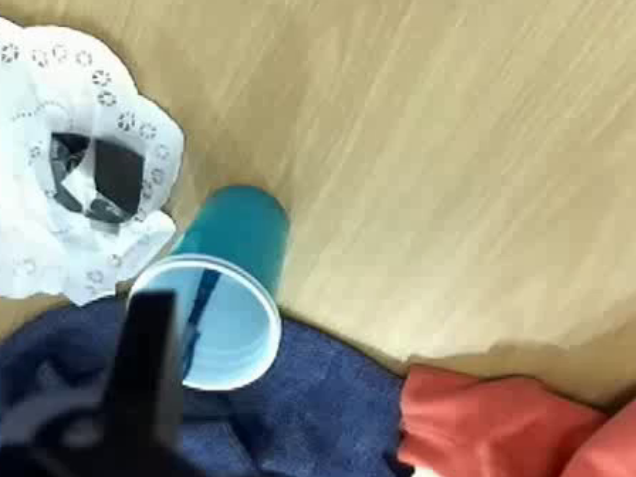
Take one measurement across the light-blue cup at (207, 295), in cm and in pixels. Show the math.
Actual size ≈ 13.3 cm
Edges: (200, 387), (216, 191)
Apparent size = √((216 - 200)² + (387 - 191)²) = 197 px
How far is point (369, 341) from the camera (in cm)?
77.2
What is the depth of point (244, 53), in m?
0.672
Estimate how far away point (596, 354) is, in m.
0.741
